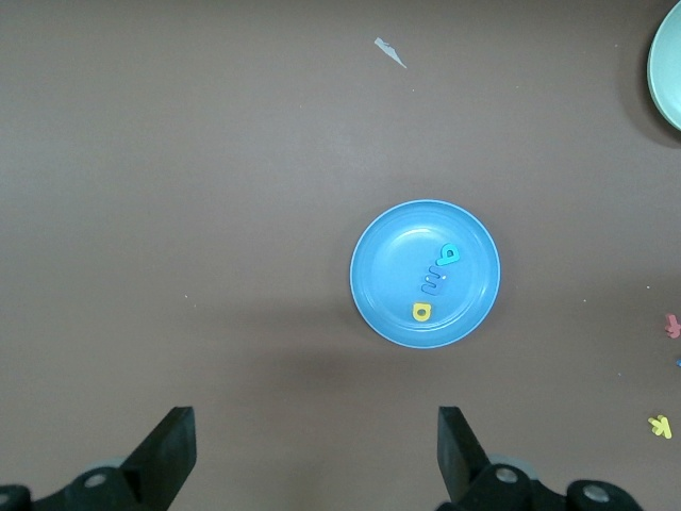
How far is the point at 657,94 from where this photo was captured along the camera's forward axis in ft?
1.71

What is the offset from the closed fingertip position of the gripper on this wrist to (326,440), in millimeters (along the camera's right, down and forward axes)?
(-15, 196, 426)

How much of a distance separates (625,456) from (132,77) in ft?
2.83

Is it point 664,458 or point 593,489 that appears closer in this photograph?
point 593,489

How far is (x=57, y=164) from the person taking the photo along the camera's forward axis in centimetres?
55.4

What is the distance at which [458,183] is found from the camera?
55.3 cm

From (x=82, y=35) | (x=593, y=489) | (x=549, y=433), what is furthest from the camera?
(x=549, y=433)

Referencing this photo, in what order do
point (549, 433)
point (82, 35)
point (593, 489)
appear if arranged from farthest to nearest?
1. point (549, 433)
2. point (82, 35)
3. point (593, 489)

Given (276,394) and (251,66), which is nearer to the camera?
(251,66)

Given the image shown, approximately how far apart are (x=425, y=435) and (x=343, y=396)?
0.13m

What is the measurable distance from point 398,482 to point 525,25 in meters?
0.65

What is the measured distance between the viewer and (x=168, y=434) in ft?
0.42

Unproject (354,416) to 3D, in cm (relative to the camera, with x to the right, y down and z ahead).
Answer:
(1.6, 22.3, 58.7)

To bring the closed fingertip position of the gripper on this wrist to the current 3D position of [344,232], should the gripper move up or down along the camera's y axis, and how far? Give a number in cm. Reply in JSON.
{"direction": "up", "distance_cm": 10.0}

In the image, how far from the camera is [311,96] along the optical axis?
1.779 feet

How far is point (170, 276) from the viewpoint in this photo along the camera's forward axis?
56.9cm

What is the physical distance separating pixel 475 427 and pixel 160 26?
695mm

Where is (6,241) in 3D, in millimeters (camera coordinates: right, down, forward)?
(-466, -26, 565)

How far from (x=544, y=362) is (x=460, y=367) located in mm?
119

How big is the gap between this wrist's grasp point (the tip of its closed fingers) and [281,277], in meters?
0.41

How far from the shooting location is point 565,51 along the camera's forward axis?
1.750ft

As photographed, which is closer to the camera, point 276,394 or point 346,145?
point 346,145

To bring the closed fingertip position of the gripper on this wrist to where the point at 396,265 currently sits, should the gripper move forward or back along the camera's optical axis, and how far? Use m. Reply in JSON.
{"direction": "forward", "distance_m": 0.392}

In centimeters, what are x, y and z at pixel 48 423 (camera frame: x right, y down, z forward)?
(-42.7, 23.6, 59.1)

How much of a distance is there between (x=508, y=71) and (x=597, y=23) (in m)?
0.13

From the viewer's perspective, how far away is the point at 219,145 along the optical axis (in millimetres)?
550

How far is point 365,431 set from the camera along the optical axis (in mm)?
589
